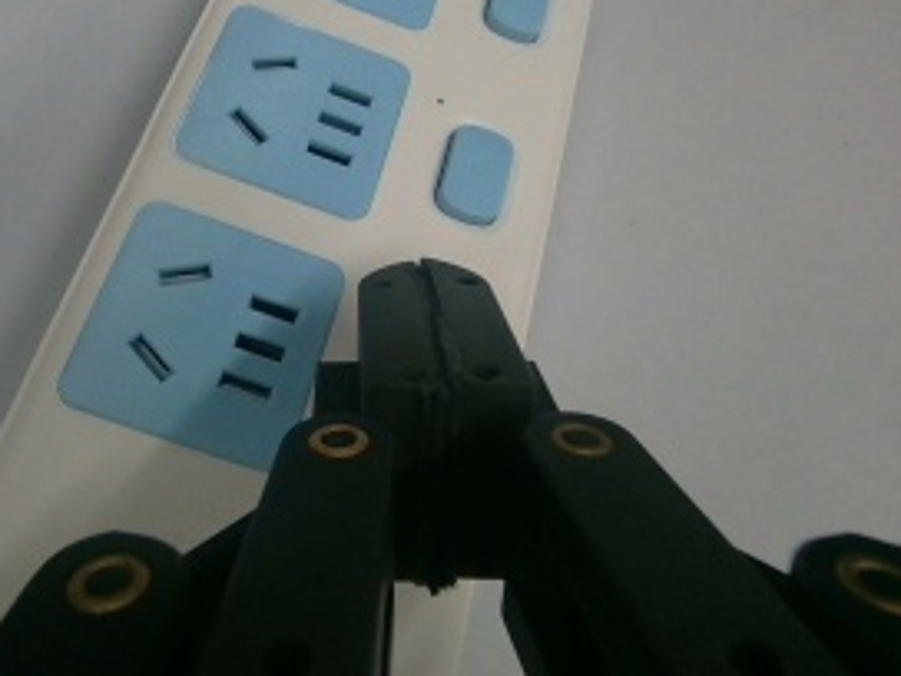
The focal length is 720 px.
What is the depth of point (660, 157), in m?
0.173
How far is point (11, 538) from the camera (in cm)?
9.5
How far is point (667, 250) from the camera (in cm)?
16.3
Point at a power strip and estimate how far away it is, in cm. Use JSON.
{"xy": [352, 140], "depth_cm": 12.5}
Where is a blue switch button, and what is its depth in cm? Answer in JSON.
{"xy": [475, 170], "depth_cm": 12.6}
